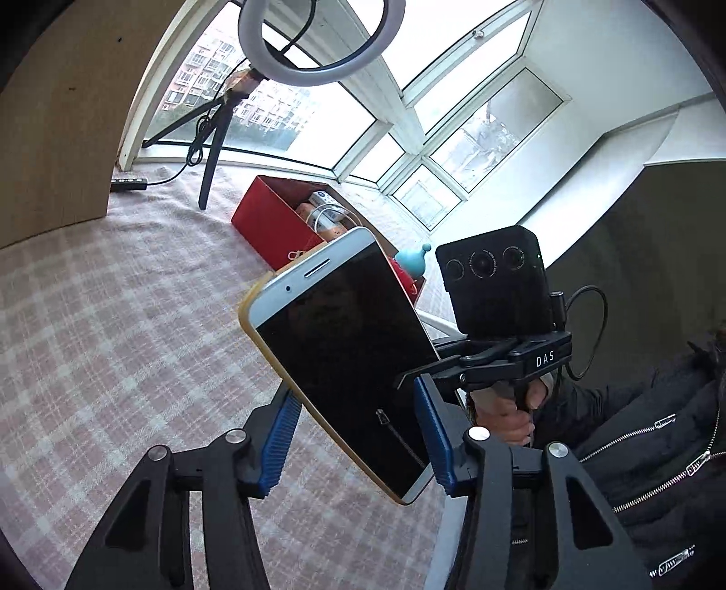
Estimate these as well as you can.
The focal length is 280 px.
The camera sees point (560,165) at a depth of 126 centimeters.
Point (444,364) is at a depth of 14 centimeters.
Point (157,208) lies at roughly 29 centimeters from the camera.
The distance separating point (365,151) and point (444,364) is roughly 110 centimeters.
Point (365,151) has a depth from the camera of 101 centimeters.
